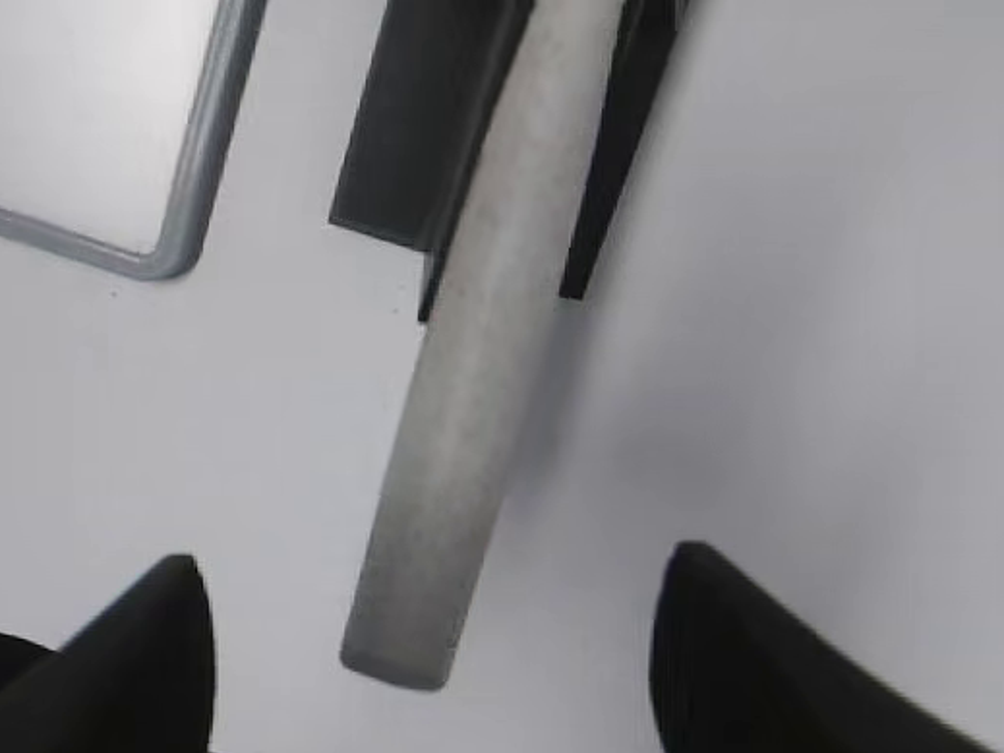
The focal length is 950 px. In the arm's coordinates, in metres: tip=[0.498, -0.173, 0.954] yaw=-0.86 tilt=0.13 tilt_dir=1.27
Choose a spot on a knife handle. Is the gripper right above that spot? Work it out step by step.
Knife handle: at (474, 370)
Going straight down, the gripper lands at: (447, 544)
Gap right in the image ≈ 0.004 m
Gap up in the image ≈ 0.027 m
Image right, in the arm's axes = (cos(yaw), sin(yaw)) = (cos(-0.86), sin(-0.86)) = (0.652, -0.758)
Image up, in the arm's axes = (-sin(yaw), cos(yaw)) = (0.758, 0.652)
Move = gap right · image right + gap up · image up = 0.004 · (0.652, -0.758) + 0.027 · (0.758, 0.652) = (0.023, 0.015) m
New position = tip + move = (0.498, -0.173) + (0.023, 0.015) = (0.521, -0.158) m
Distance to move = √(0.023² + 0.015²) = 0.027 m
Lined up (within 0.02 m)? 0.027 ≥ 0.02, so no
